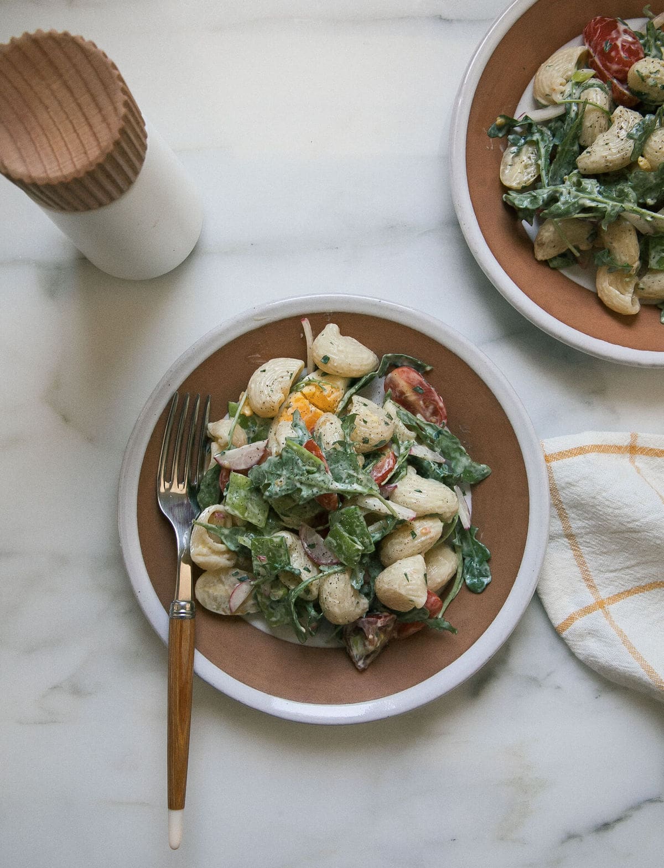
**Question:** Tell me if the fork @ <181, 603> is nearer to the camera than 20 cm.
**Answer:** No.

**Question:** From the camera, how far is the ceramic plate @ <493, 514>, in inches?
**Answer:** It's roughly 17.7 in from the lens.

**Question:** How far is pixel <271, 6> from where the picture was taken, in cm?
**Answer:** Close to 48.5 cm.

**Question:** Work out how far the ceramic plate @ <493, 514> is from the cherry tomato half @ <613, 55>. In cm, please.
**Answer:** About 22.0 cm, straight-line.

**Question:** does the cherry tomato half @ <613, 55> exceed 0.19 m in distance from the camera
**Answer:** Yes.

